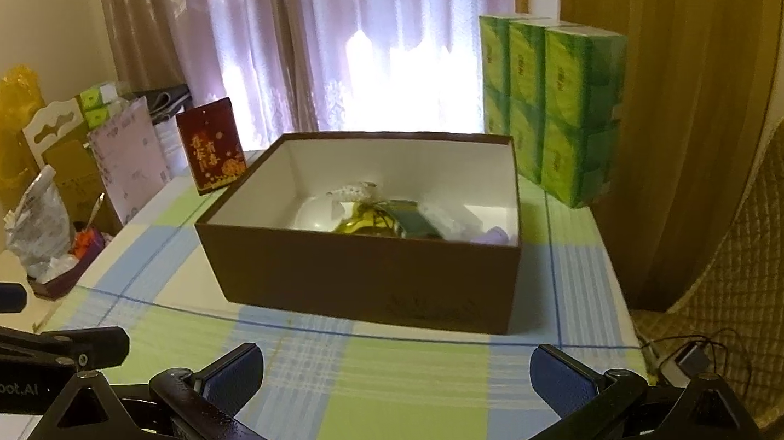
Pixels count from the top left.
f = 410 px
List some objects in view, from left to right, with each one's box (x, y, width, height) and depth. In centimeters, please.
- brown cardboard box: [44, 133, 78, 102]; 105.8 cm
- green tissue pack: [76, 83, 43, 47]; 120.5 cm
- red greeting card: [177, 98, 69, 97]; 65.1 cm
- brown cardboard box: [196, 133, 324, 200]; 41.9 cm
- green tissue pack: [483, 85, 27, 50]; 67.7 cm
- green tissue pack: [508, 18, 65, 90]; 52.9 cm
- green tissue pack: [509, 97, 36, 87]; 61.3 cm
- green tissue pack: [540, 114, 79, 94]; 55.0 cm
- green tissue pack: [545, 26, 81, 102]; 45.7 cm

